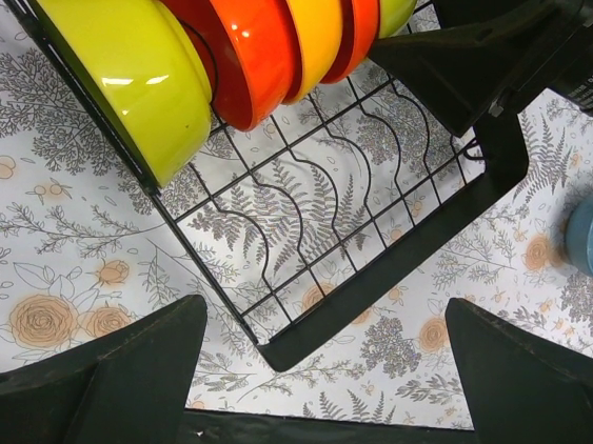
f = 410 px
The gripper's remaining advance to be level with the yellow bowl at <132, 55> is 10.0 centimeters.
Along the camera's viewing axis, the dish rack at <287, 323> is 37.1 centimeters out.
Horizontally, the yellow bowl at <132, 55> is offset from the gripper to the left.
